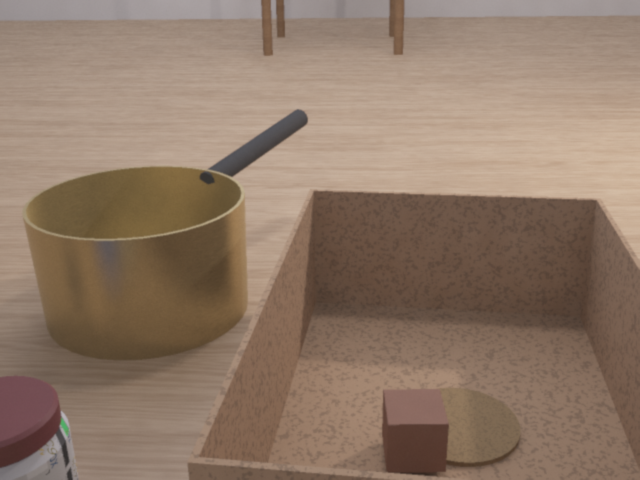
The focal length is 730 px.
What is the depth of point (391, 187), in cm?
104.4
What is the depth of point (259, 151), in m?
0.801
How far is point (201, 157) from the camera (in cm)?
119.4
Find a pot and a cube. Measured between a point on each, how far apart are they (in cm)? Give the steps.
Pot: pixel (148, 273), depth: about 60.3 cm
Cube: pixel (414, 430), depth: about 47.5 cm
Difference across the image: about 22.5 cm
Depth difference = 60.3 - 47.5 = 12.8 cm
Total distance = sqrt(difference across the image^2 + depth difference^2) = sqrt(22.5^2 + 12.8^2) = 25.9 cm
